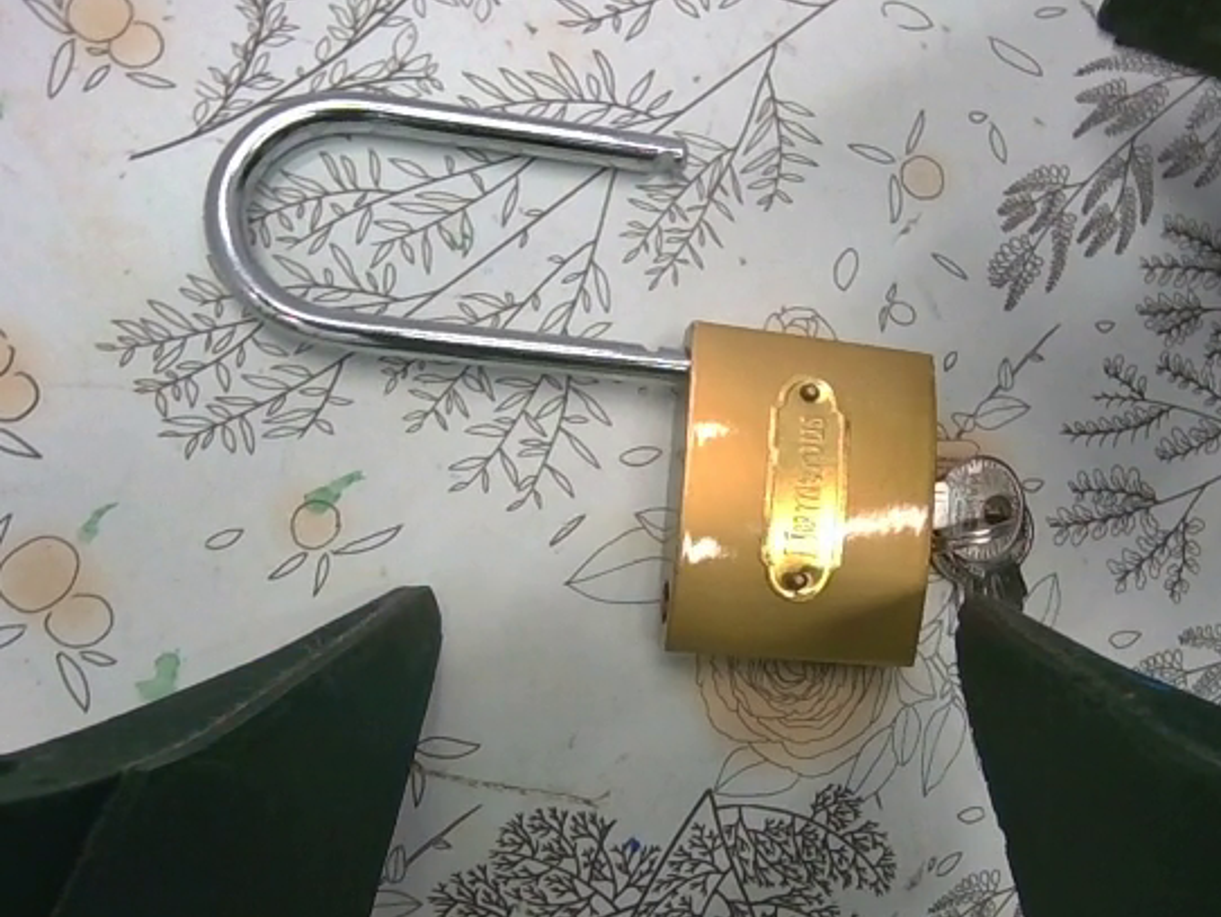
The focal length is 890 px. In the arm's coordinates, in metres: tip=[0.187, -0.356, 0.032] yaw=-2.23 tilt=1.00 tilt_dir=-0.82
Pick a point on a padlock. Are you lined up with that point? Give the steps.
Padlock: pixel (818, 499)
Spot straight below the gripper: (695, 615)
Offset right in the image ≈ 0.020 m
Offset up in the image ≈ 0.020 m
Image right, in the arm's axes = (cos(yaw), sin(yaw)) = (cos(-2.23), sin(-2.23)) = (-0.612, -0.790)
Image up, in the arm's axes = (-sin(yaw), cos(yaw)) = (0.790, -0.612)
Move = offset right × image right + offset up × image up = 0.020 × (-0.612, -0.790) + 0.020 × (0.790, -0.612) = (0.004, -0.028) m
Target = tip + move = (0.187, -0.356) + (0.004, -0.028) = (0.191, -0.384) m
Distance to move = √(0.004² + (-0.028)²) = 0.028 m
Lined up (within 0.02 m)? 0.028 ≥ 0.02, so no
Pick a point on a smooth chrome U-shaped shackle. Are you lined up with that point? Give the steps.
Smooth chrome U-shaped shackle: pixel (307, 118)
Spot straight below the gripper: (695, 615)
Offset right in the image ≈ -0.067 m
Offset up in the image ≈ 0.086 m
Image right, in the arm's axes = (cos(yaw), sin(yaw)) = (cos(-2.23), sin(-2.23)) = (-0.612, -0.790)
Image up, in the arm's axes = (-sin(yaw), cos(yaw)) = (0.790, -0.612)
Move = offset right × image right + offset up × image up = -0.067 × (-0.612, -0.790) + 0.086 × (0.790, -0.612) = (0.109, 0.000) m
Target = tip + move = (0.187, -0.356) + (0.109, 0.000) = (0.296, -0.356) m
Distance to move = √(0.109² + 0.000²) = 0.109 m
Lined up (within 0.02 m)? 0.109 ≥ 0.02, so no
